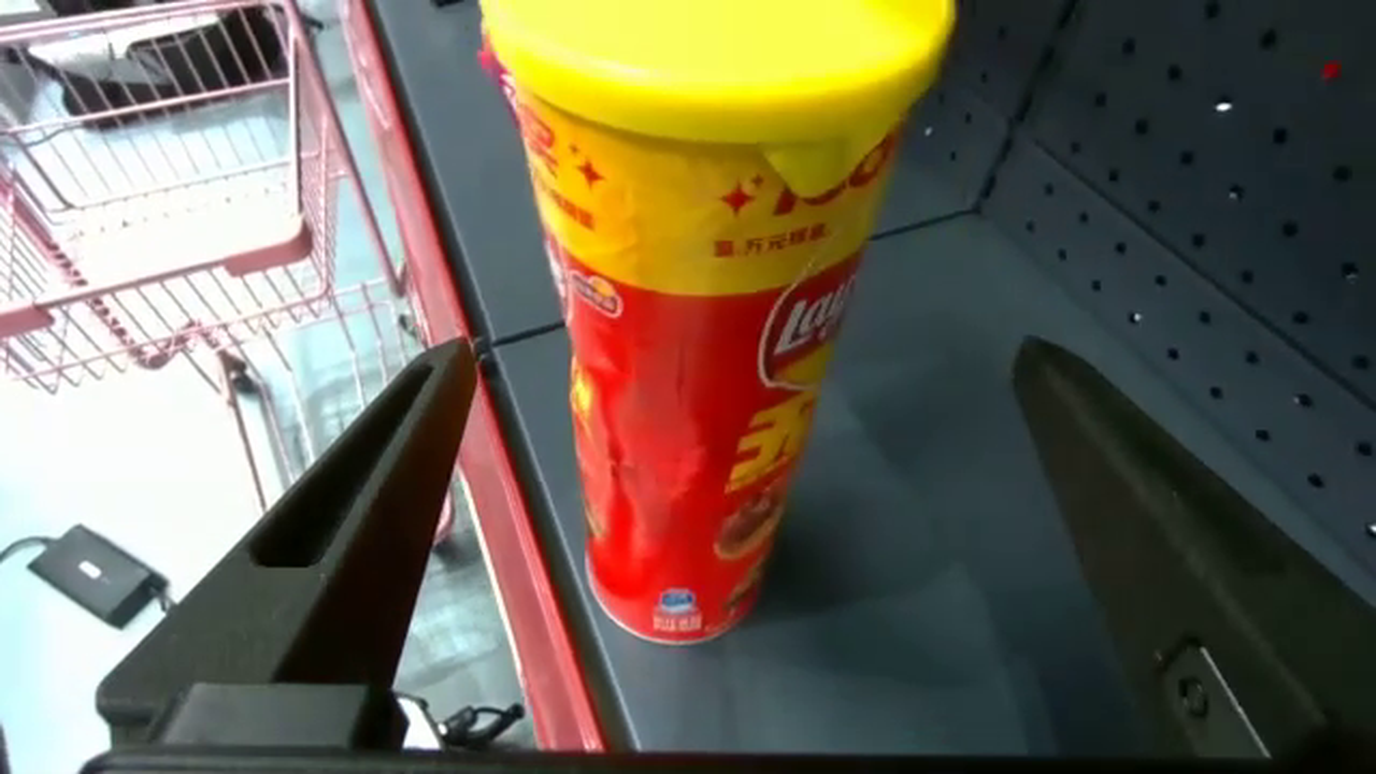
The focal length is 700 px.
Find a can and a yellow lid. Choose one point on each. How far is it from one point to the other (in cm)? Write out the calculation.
Can: at (710, 218), depth ≈ 10.0 cm
Yellow lid: at (796, 76), depth ≈ 8.5 cm
Gap in the image plane ≈ 1.7 cm
Depth gap = 10.0 - 8.5 = 1.5 cm
Distance = √(gap in the image plane² + depth gap²) = √(1.7² + 1.5²) = 2.3 cm
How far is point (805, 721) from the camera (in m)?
0.232
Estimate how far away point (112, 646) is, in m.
1.090
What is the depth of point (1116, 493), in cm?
9.0
